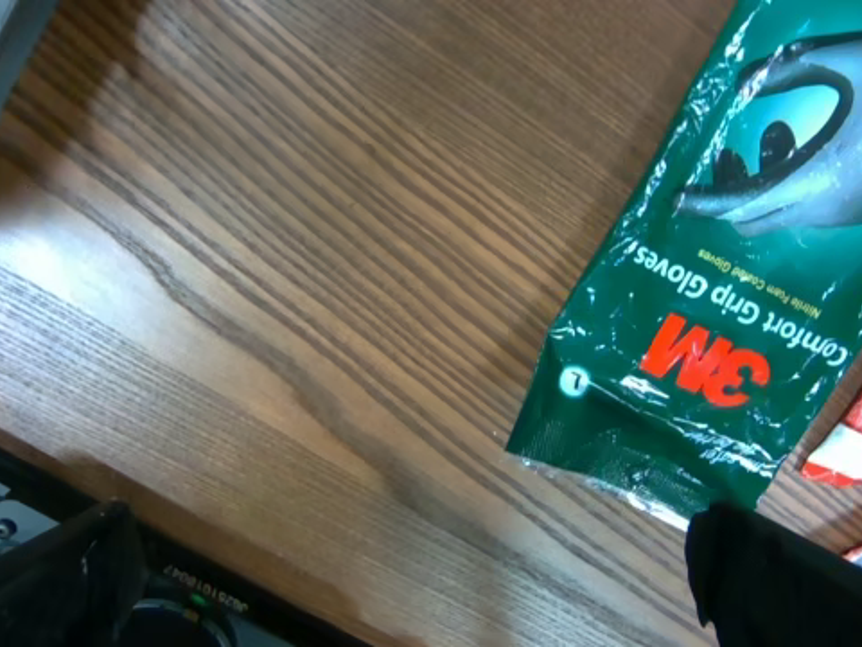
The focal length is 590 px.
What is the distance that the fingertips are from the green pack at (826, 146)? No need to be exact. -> approx. 24 centimeters
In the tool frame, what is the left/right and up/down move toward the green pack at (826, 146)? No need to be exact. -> 17 centimeters right, 3 centimeters up
